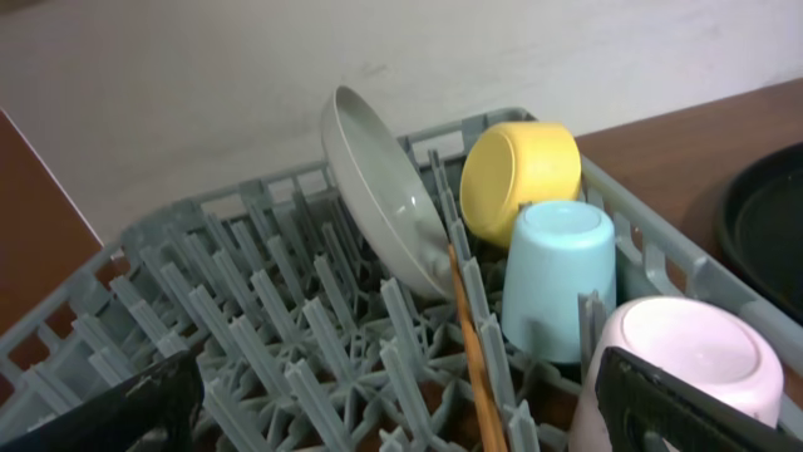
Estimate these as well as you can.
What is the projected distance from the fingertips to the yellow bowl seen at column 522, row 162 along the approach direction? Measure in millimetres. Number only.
225
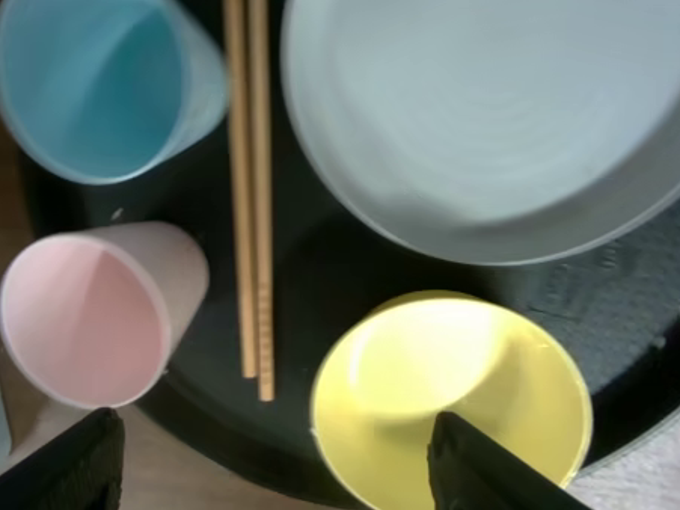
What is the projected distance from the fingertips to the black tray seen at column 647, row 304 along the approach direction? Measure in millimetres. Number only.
133
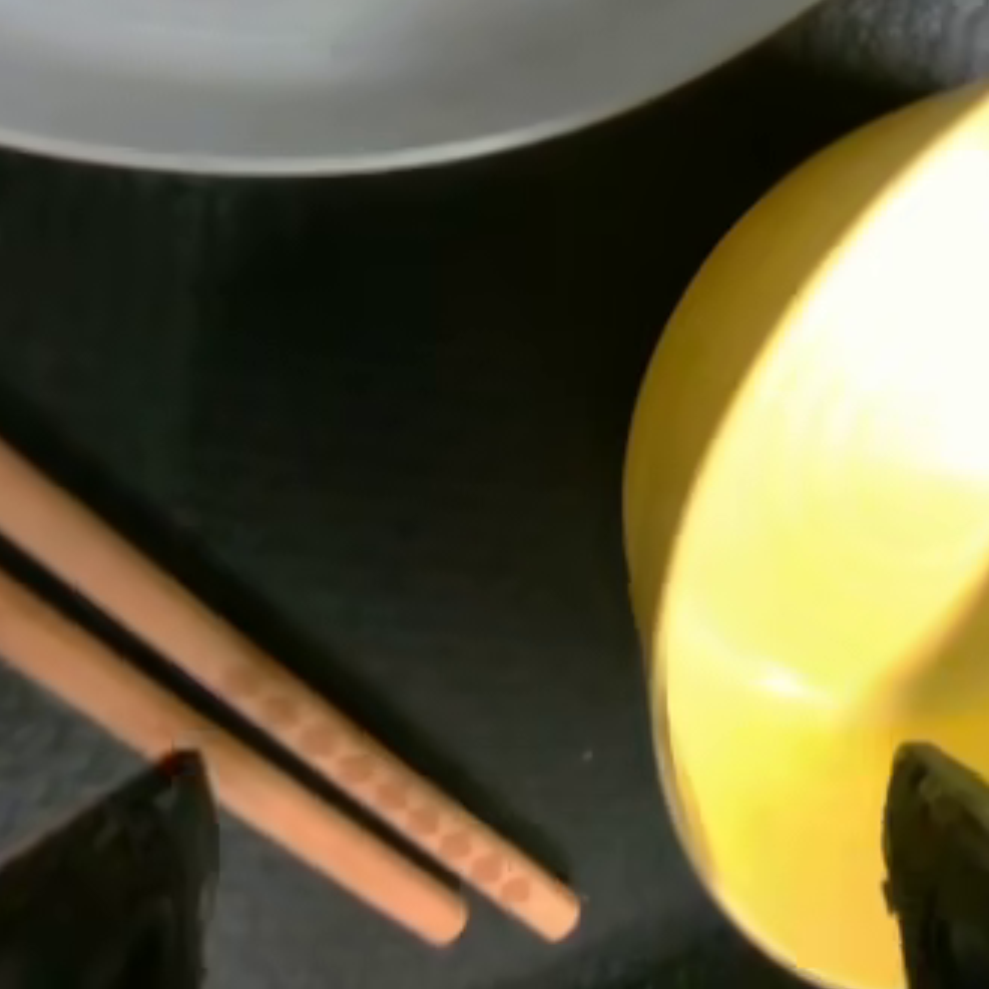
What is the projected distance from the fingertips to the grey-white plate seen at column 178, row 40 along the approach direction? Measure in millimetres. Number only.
40
